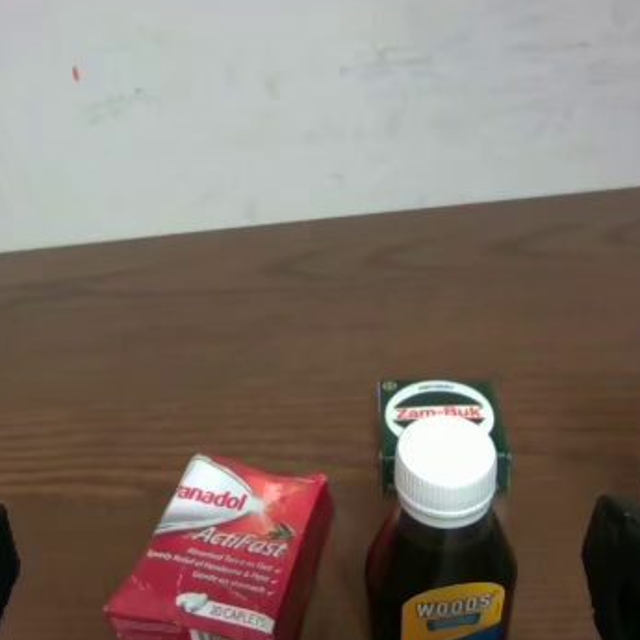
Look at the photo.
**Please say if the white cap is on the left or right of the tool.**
right

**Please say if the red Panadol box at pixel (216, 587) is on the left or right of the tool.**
left

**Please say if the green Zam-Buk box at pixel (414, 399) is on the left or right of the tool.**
right

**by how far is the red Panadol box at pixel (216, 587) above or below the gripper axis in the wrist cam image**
12.7 centimeters down

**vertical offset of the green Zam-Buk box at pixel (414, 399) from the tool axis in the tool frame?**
11.3 centimeters down

